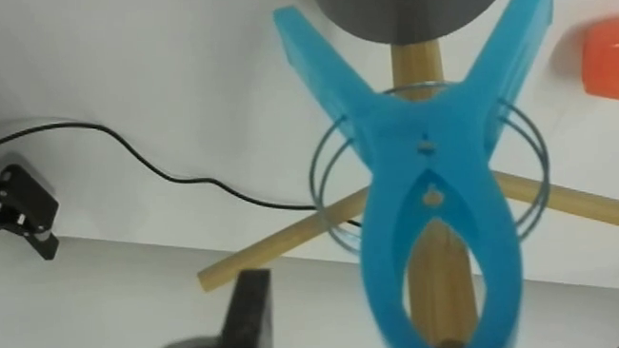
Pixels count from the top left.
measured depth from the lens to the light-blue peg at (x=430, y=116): 171 millimetres
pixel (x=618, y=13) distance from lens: 485 millimetres
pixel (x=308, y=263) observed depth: 736 millimetres
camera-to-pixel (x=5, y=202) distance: 590 millimetres
